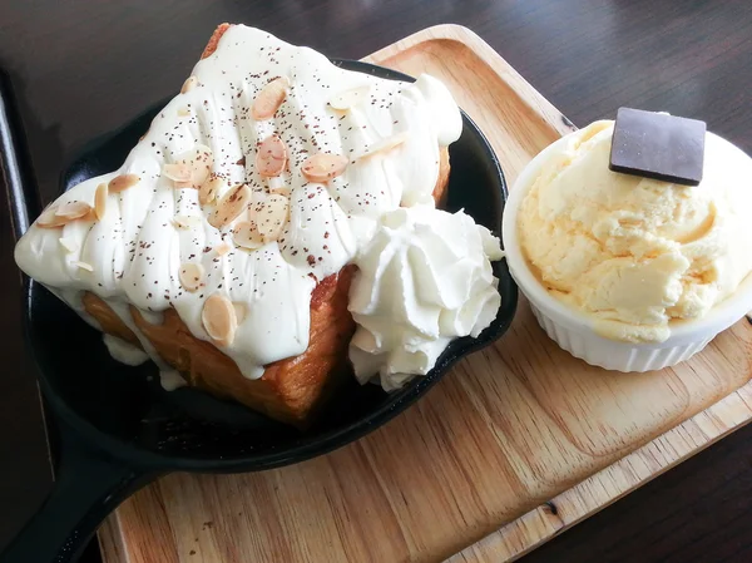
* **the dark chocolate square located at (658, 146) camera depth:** 34.4 cm
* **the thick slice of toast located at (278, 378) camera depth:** 33.7 cm
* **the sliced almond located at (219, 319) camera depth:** 32.9 cm
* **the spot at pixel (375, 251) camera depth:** 34.2 cm
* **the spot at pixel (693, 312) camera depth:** 34.3 cm
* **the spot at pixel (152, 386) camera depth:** 38.8 cm
